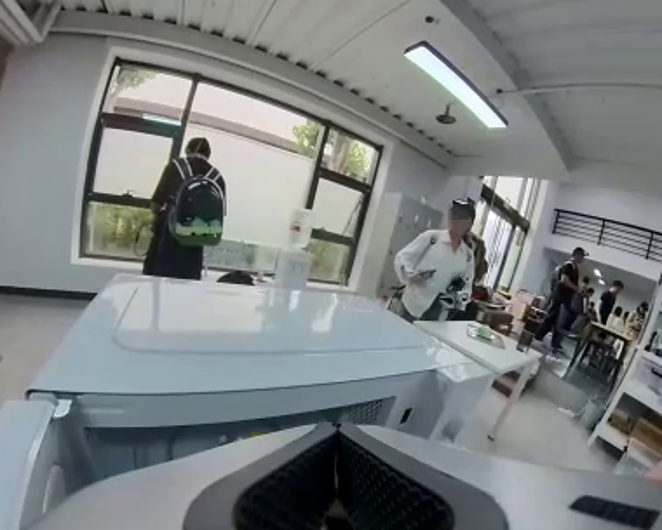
**Please report the distance between the lens and the spot at <561, 175>. Answer in a sentence.**
The range from the camera to the spot at <561, 175> is 8.5 feet.

**Please report the distance between the lens and the spot at <532, 443>. Answer in a sentence.**
The range from the camera to the spot at <532, 443> is 5.2 feet.

**Please report the distance between the lens and the spot at <371, 176>. Answer in a sentence.**
The range from the camera to the spot at <371, 176> is 12.7 feet.

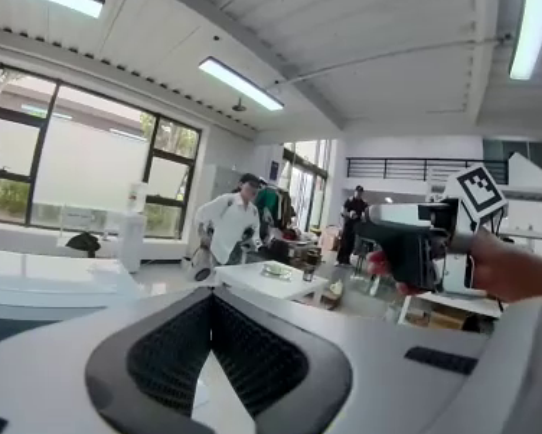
**Please report the distance between the lens and the spot at <234, 170>. Answer in a sentence.**
The range from the camera to the spot at <234, 170> is 12.2 feet.

**Please report the distance between the lens and the spot at <297, 153>. Answer in a sentence.**
The range from the camera to the spot at <297, 153> is 18.3 feet.

**Please report the distance between the lens and the spot at <156, 224>. Answer in a sentence.**
The range from the camera to the spot at <156, 224> is 11.7 feet.

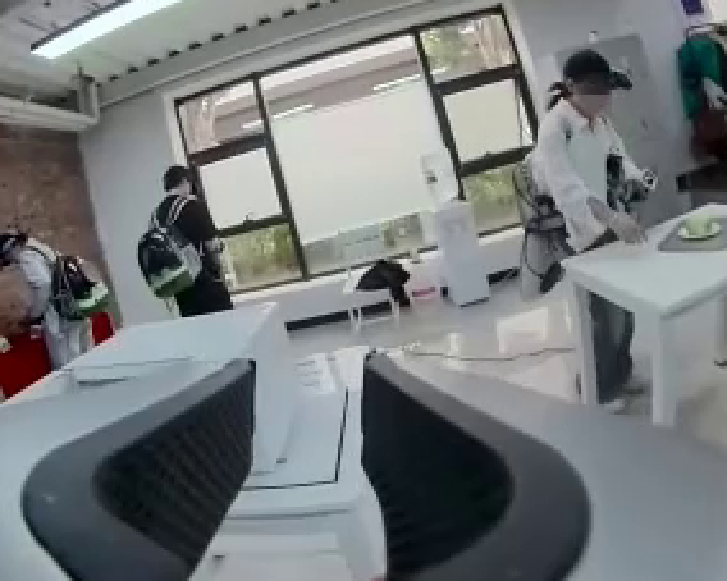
**Please report the distance between the lens and the spot at <487, 108>. Answer in a sentence.**
The range from the camera to the spot at <487, 108> is 11.4 feet.

**Please report the distance between the lens and the spot at <671, 124>. Answer in a sentence.**
The range from the camera to the spot at <671, 124> is 10.1 feet.

**Please report the distance between the lens and the spot at <334, 193>. Answer in a sentence.**
The range from the camera to the spot at <334, 193> is 12.1 feet.

